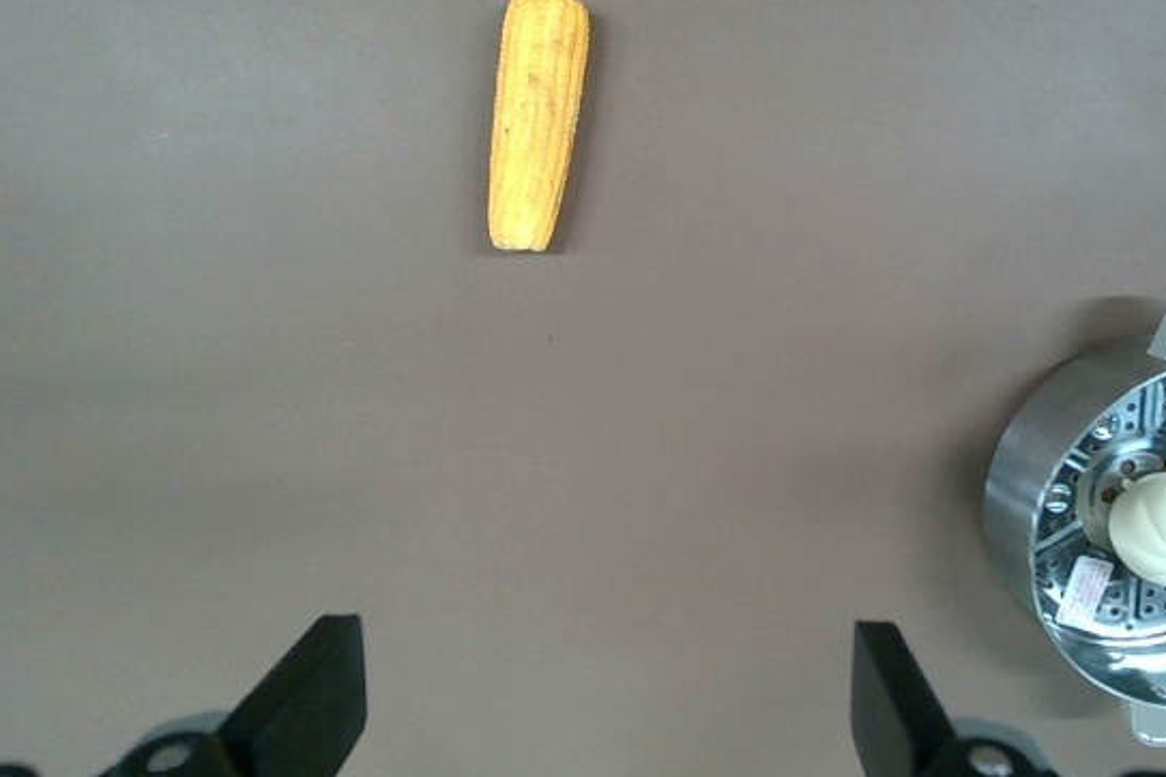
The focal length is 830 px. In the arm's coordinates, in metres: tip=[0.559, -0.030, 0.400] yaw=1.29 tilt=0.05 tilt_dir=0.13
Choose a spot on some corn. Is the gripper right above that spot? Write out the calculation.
Corn: at (544, 54)
Where the gripper would land: (637, 331)
Offset right in the image ≈ -0.051 m
Offset up in the image ≈ 0.173 m
Image right, in the arm's axes = (cos(yaw), sin(yaw)) = (cos(1.29), sin(1.29)) = (0.277, 0.961)
Image up, in the arm's axes = (-sin(yaw), cos(yaw)) = (-0.961, 0.277)
Move = offset right × image right + offset up × image up = -0.051 × (0.277, 0.961) + 0.173 × (-0.961, 0.277) = (-0.180, -0.001) m
Goal = tip + move = (0.559, -0.030) + (-0.180, -0.001) = (0.379, -0.031) m
Distance to move = √((-0.180)² + (-0.001)²) = 0.180 m
Lined up (within 0.02 m)? 0.180 ≥ 0.02, so no
